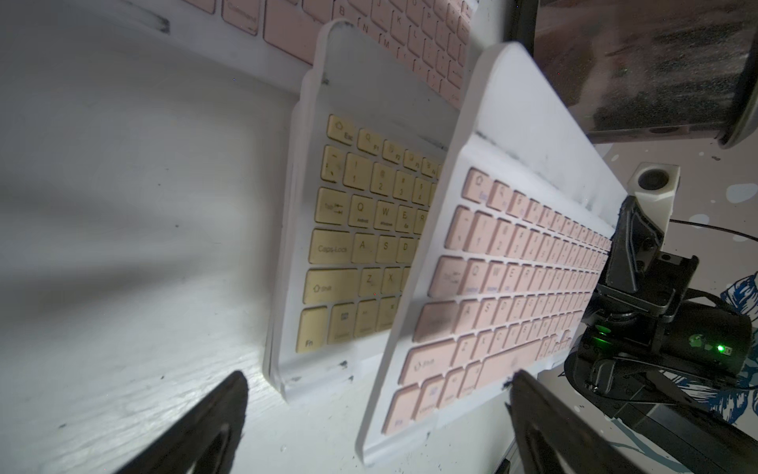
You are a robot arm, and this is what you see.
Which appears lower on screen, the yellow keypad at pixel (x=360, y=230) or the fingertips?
the fingertips

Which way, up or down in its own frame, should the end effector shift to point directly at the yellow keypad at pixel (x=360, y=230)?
up

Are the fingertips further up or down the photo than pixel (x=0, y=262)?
down

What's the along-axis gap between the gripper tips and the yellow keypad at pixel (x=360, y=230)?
2.3 in

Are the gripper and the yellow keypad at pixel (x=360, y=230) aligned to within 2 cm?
nope

